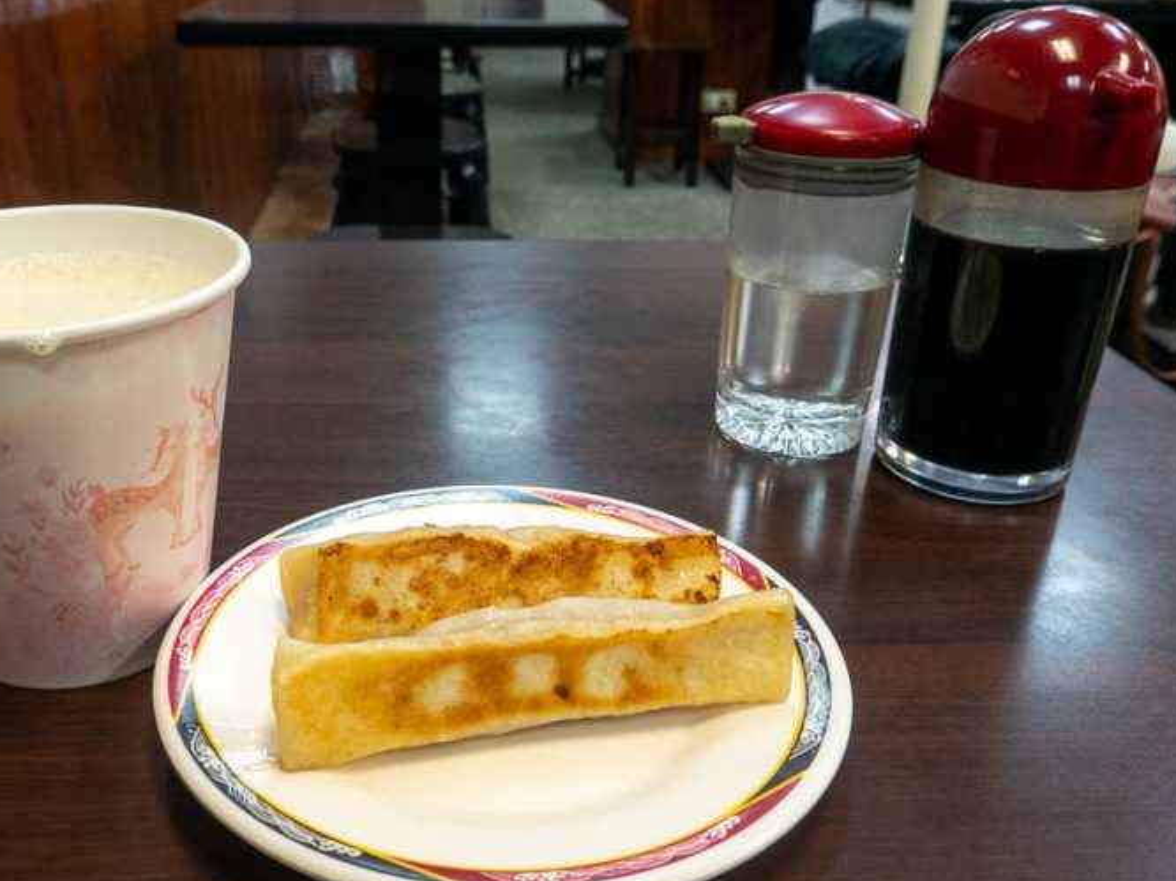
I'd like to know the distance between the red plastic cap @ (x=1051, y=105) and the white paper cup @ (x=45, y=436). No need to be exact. 11 in
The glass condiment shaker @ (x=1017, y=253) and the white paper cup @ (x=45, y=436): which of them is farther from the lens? the glass condiment shaker
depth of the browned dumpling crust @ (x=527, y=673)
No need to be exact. 11 in
